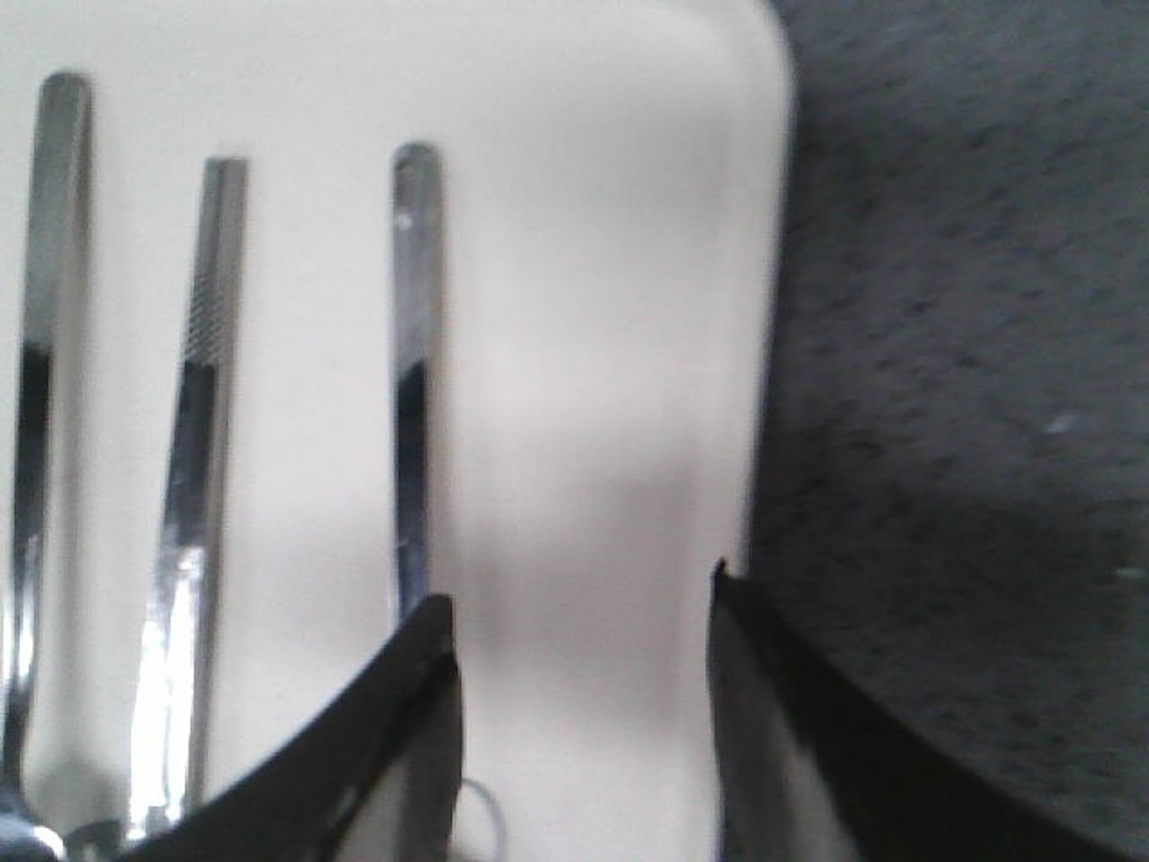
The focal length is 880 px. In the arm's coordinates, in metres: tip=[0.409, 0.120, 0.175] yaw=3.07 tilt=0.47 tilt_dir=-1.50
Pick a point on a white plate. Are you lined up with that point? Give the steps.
White plate: pixel (607, 133)
Going straight down, the gripper lands at: (611, 604)
Error right in the picture ≈ 0.001 m
Error up in the picture ≈ 0.093 m
Picture right, in the arm's axes = (cos(yaw), sin(yaw)) = (cos(3.07), sin(3.07)) = (-0.997, 0.072)
Picture up, in the arm's axes = (-sin(yaw), cos(yaw)) = (-0.072, -0.997)
Move = error right × picture right + error up × picture up = 0.001 × (-0.997, 0.072) + 0.093 × (-0.072, -0.997) = (-0.008, -0.093) m
Target = tip + move = (0.409, 0.120) + (-0.008, -0.093) = (0.401, 0.027) m
Length of the move = √((-0.008)² + (-0.093)²) = 0.093 m
Lined up (within 0.02 m)? 0.093 ≥ 0.02, so no
